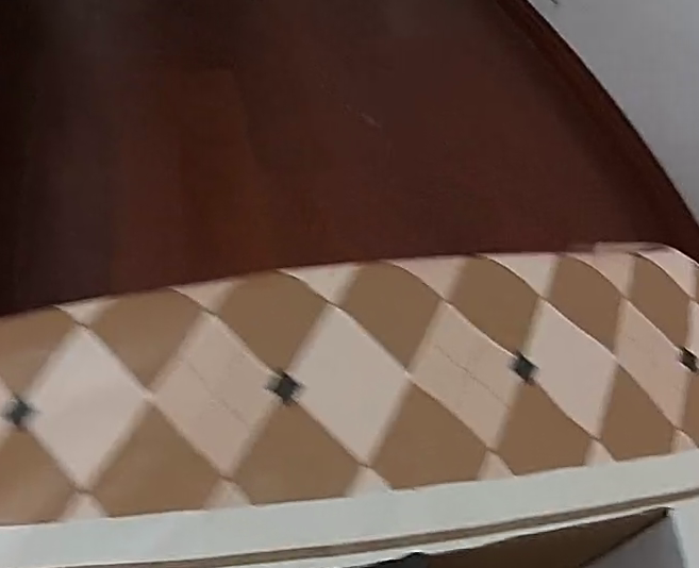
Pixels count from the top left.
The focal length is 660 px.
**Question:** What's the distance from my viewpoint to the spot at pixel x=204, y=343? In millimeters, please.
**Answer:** It's about 298 millimeters away.

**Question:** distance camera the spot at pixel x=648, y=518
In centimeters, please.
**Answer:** It's 21.4 centimeters away.

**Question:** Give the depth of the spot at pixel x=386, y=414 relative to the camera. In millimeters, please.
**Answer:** The depth is 292 millimeters.

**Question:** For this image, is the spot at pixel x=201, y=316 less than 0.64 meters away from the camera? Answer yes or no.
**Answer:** yes

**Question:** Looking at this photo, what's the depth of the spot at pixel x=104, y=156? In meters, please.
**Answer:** It's roughly 1.024 meters from the lens.

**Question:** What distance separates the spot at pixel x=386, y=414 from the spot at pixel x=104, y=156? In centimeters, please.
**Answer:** Roughly 88.4 centimeters in a straight line.

